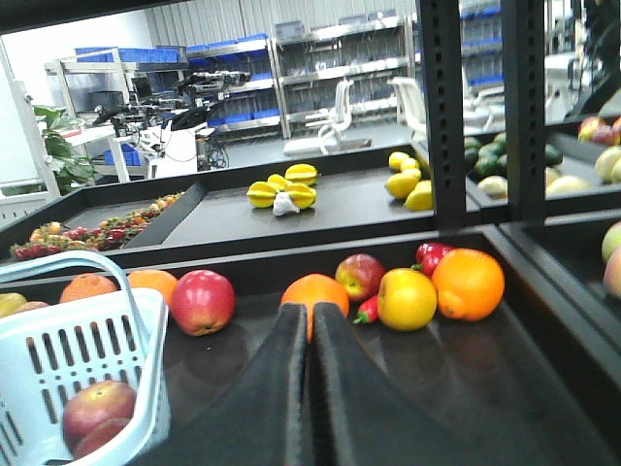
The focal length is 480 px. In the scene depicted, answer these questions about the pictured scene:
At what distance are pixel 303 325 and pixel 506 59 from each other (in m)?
0.774

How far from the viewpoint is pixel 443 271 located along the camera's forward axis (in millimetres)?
668

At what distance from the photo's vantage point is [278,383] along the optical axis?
0.262 ft

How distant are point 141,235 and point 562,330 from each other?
91.9 cm

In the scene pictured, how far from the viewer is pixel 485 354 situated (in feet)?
1.953

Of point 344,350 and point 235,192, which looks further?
point 235,192

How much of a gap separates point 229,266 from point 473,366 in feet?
1.409

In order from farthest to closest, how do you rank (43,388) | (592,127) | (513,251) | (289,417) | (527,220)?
(592,127)
(527,220)
(513,251)
(43,388)
(289,417)

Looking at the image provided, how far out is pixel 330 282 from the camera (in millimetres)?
671

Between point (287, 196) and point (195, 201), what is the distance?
15.52 inches

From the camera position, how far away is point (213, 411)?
7.2 centimetres

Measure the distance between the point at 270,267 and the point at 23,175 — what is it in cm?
111.0

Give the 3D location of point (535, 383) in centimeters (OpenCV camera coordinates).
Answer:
(23.5, 18.2, 53.5)

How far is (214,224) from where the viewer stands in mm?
1278

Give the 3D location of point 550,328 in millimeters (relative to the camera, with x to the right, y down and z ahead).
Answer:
(262, 127, 557)

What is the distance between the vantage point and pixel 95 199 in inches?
65.77

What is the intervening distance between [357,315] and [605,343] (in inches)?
12.34

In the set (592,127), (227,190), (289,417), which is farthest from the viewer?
(227,190)

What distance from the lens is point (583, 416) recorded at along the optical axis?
478 millimetres

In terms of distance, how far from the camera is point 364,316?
689 mm

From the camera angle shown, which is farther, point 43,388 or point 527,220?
point 527,220

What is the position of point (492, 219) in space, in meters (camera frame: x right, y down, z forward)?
(0.318, 0.005, 0.897)

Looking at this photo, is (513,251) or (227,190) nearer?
(513,251)
